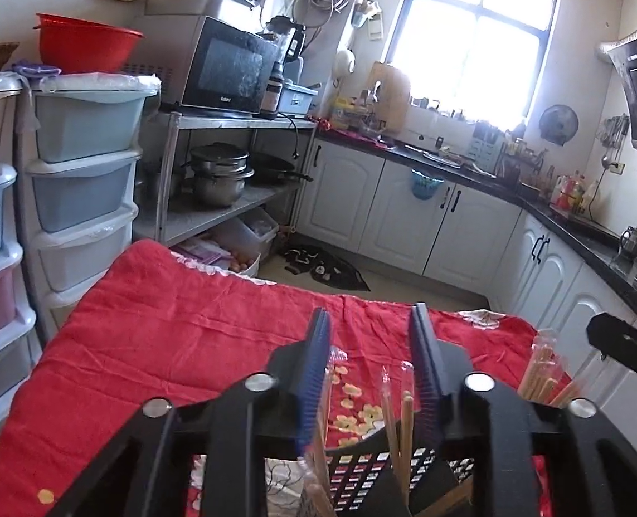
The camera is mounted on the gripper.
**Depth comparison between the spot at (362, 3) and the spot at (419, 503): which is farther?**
Probably the spot at (362, 3).

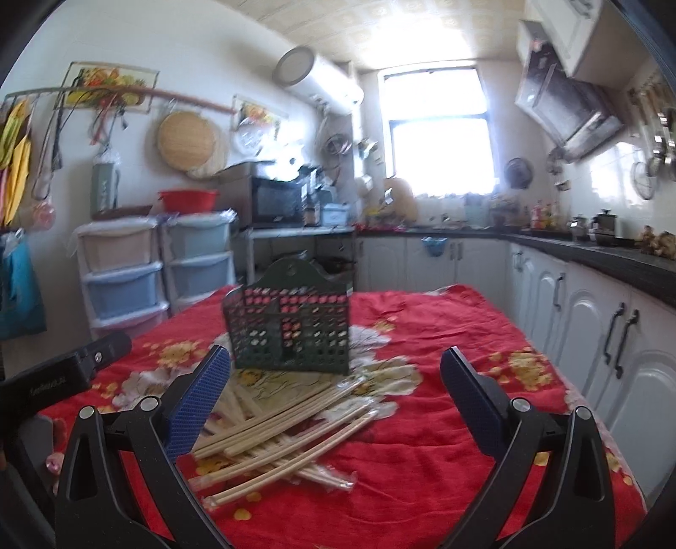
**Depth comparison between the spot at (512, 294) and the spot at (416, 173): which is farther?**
Probably the spot at (416, 173).

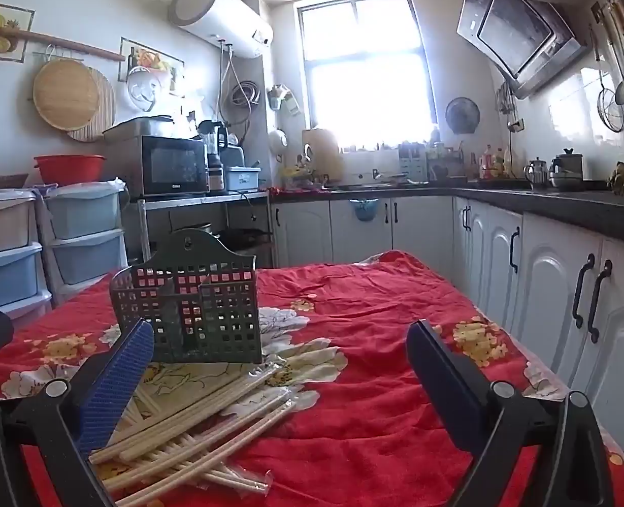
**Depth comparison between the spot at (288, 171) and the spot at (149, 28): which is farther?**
Probably the spot at (288, 171).

